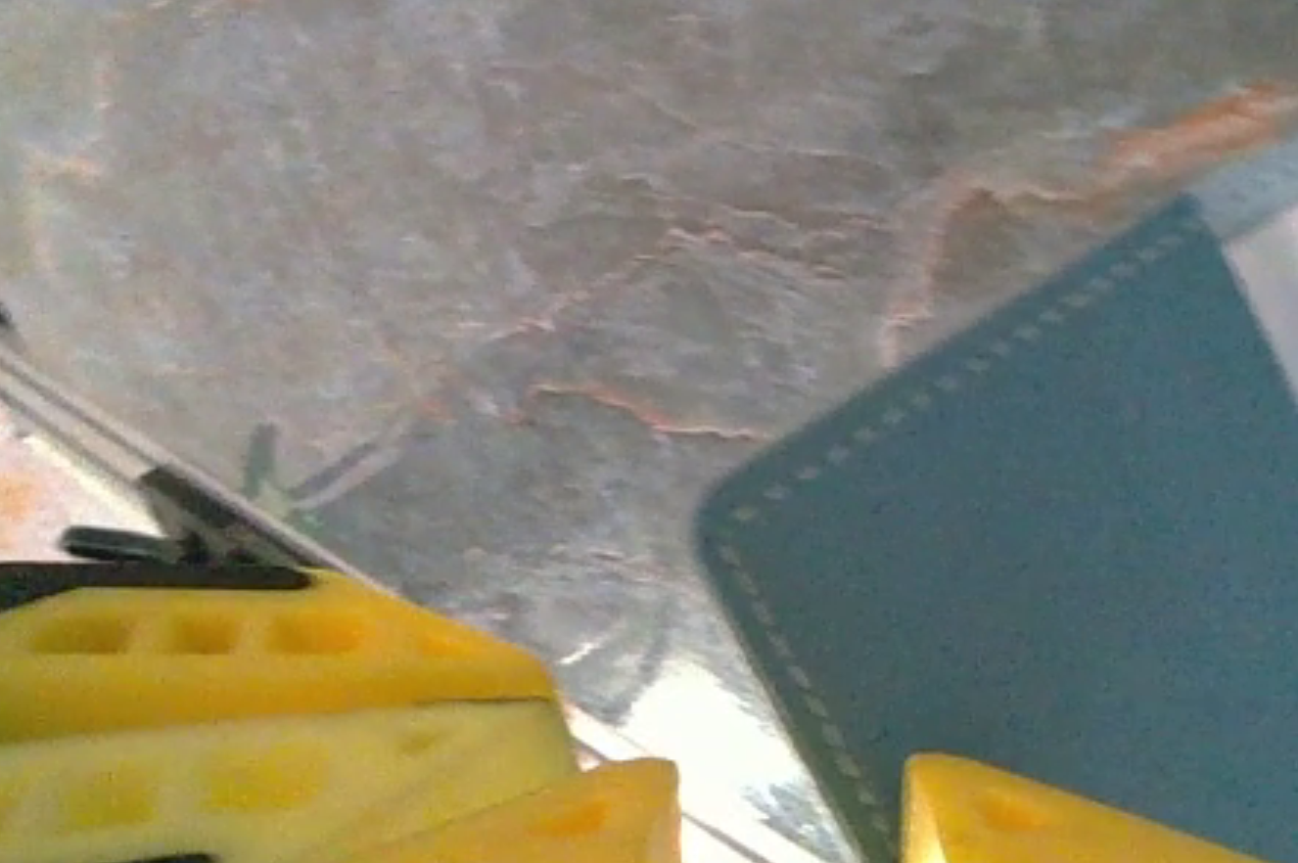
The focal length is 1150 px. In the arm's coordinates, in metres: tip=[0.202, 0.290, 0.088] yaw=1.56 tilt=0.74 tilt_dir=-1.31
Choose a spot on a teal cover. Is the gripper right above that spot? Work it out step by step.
Teal cover: pixel (1099, 532)
Spot straight below the gripper: (823, 774)
Gap right in the image ≈ 0.006 m
Gap up in the image ≈ 0.009 m
Image right, in the arm's axes = (cos(yaw), sin(yaw)) = (cos(1.56), sin(1.56)) = (0.011, 1.000)
Image up, in the arm's axes = (-sin(yaw), cos(yaw)) = (-1.000, 0.011)
Move = gap right · image right + gap up · image up = 0.006 · (0.011, 1.000) + 0.009 · (-1.000, 0.011) = (-0.009, 0.006) m
New position = tip + move = (0.202, 0.290) + (-0.009, 0.006) = (0.193, 0.296) m
Length of the move = √((-0.009)² + 0.006²) = 0.011 m
Lined up (within 0.02 m)? 0.011 < 0.02, so yes
